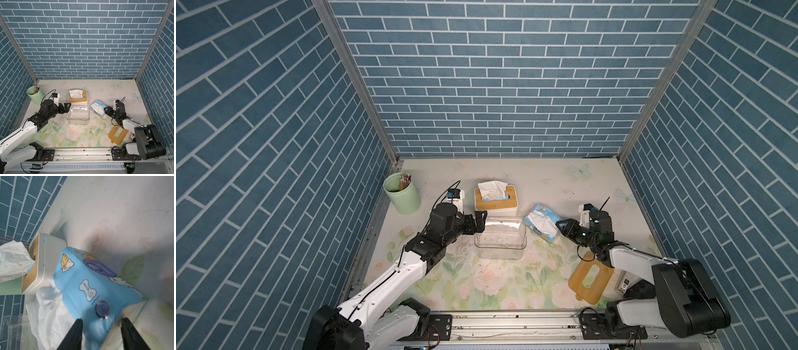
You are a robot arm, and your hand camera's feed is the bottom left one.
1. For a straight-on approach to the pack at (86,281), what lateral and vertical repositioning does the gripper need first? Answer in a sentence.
To line the gripper up with the pack at (86,281), it should move 13mm to the left and 32mm up.
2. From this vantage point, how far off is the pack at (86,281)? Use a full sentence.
The camera's distance to the pack at (86,281) comes out to 97mm.
